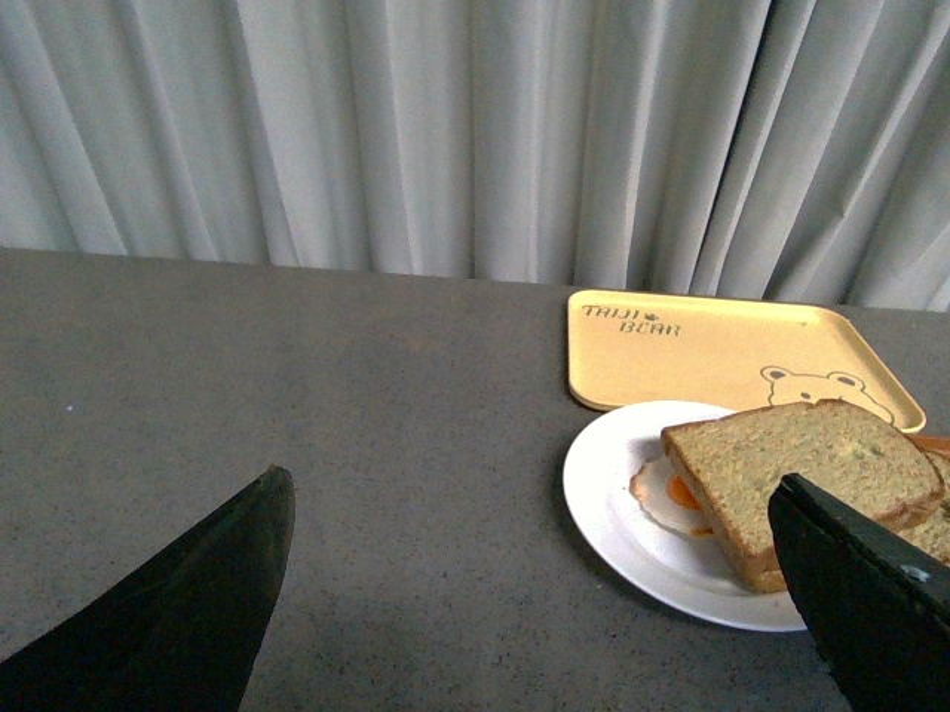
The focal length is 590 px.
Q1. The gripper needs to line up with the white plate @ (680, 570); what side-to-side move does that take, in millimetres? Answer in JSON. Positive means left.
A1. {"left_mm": -122}

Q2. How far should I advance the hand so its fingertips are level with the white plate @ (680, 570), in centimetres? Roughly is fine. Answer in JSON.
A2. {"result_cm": 18}

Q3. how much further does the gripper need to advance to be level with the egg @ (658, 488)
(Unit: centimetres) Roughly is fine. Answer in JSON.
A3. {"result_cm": 24}

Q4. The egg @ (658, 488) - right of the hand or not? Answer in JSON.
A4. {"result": true}

